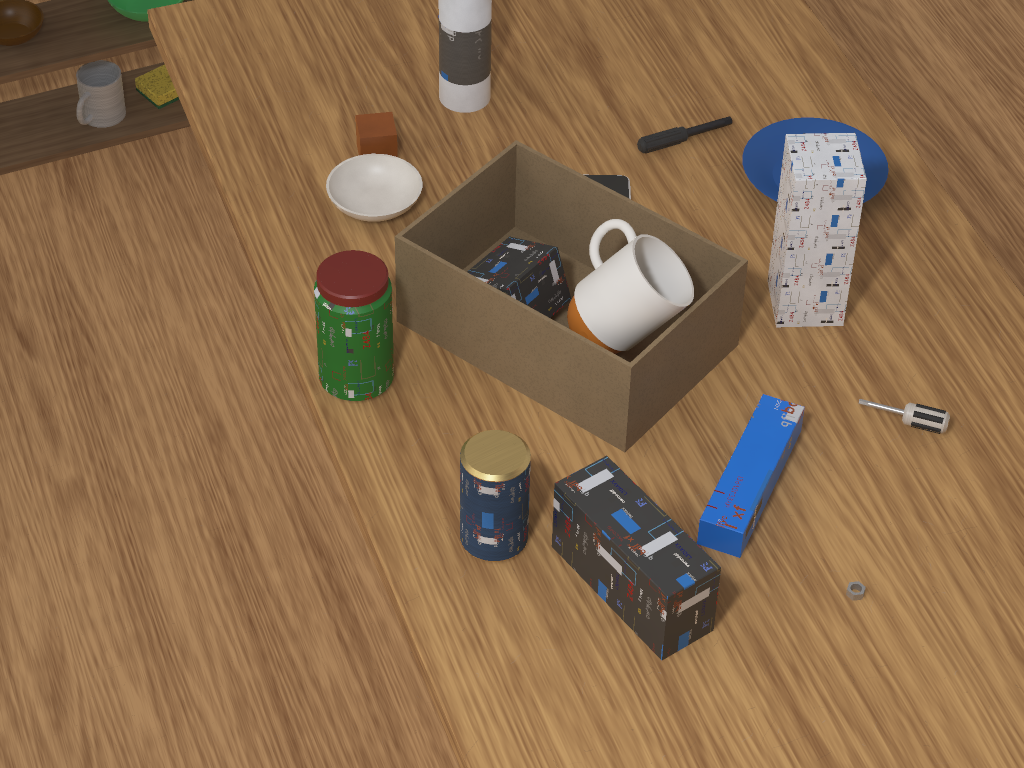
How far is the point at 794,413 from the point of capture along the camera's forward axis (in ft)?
7.895

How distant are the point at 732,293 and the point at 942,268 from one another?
0.976ft

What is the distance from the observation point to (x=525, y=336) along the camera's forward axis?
2.412 meters

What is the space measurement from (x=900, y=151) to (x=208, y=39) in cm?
83.0

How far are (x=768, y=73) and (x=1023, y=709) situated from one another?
0.949 metres

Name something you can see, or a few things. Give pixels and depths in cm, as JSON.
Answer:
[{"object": "screwdriver", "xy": [917, 416], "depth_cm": 242.9}, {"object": "can", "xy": [494, 495], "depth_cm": 223.9}]

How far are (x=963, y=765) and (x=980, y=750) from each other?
0.024 meters

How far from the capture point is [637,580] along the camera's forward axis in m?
2.201

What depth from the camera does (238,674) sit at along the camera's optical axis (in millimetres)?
3266

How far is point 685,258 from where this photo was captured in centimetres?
249.5

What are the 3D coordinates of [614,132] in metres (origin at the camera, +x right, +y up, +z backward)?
(0.118, 0.289, -2.771)

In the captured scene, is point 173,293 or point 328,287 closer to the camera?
point 328,287

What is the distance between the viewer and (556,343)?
2.385m

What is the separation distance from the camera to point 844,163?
2.421 m

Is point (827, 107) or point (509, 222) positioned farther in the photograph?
point (827, 107)

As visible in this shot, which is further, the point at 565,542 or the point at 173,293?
the point at 173,293

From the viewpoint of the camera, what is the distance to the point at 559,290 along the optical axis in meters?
2.519

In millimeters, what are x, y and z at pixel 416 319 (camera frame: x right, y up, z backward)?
(-100, 67, -2518)
